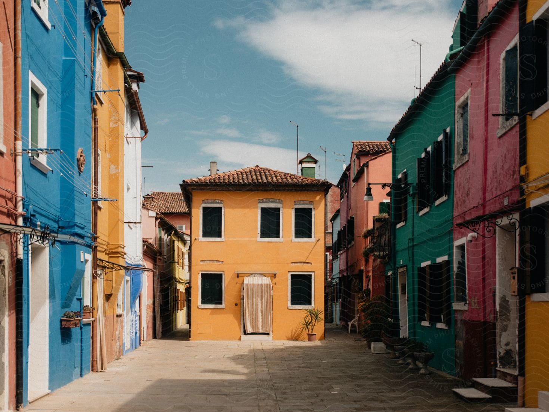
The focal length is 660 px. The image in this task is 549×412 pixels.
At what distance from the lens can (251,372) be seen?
595 inches

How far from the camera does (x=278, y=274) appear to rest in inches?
1044

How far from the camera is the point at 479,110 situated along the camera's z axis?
40.0ft

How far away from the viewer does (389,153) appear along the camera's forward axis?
26391mm

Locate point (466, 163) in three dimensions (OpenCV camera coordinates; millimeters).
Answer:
(3733, -827, 13093)

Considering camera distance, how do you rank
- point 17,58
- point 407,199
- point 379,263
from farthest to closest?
point 379,263
point 407,199
point 17,58

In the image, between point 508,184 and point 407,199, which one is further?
point 407,199

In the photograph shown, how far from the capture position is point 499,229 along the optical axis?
36.0 feet

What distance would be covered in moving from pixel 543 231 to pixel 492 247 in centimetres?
278

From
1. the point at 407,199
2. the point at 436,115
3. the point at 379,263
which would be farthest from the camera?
the point at 379,263

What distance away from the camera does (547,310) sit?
8.53m

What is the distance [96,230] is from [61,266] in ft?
9.96

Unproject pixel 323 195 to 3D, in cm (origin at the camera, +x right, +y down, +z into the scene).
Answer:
(197, -42, 2699)

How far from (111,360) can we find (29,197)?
8353mm

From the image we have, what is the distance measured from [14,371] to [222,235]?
56.8 ft

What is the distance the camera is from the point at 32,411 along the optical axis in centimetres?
953

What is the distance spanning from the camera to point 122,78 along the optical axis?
18.5 metres

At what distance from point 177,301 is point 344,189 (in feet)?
41.3

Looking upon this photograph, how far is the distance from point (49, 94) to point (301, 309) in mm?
16832

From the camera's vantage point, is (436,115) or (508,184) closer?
(508,184)

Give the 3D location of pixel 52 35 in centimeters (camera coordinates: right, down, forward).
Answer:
(-391, -300, 1160)

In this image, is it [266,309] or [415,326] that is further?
[266,309]

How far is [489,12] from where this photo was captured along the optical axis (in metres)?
11.4
